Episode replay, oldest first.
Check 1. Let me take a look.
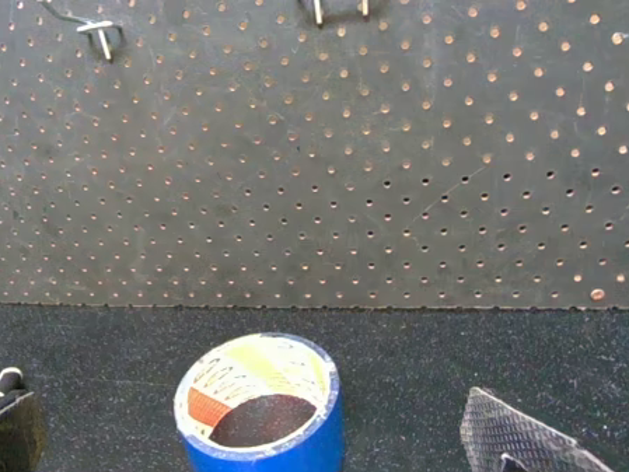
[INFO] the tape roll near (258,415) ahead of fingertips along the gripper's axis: 14 centimetres
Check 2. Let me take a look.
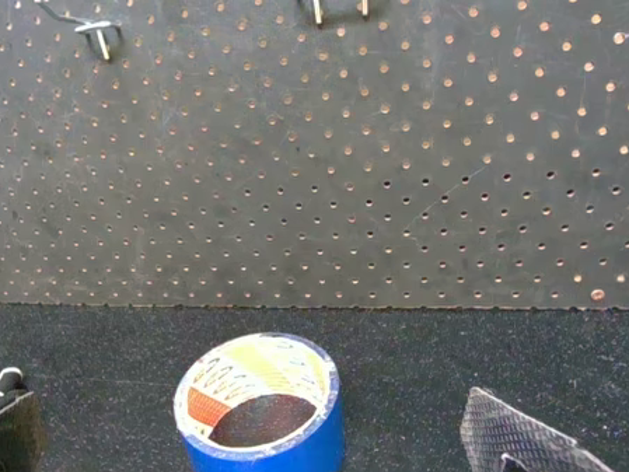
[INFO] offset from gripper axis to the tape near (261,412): Right: 0 centimetres / down: 16 centimetres
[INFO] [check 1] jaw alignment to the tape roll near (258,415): Right: 0 centimetres / down: 16 centimetres
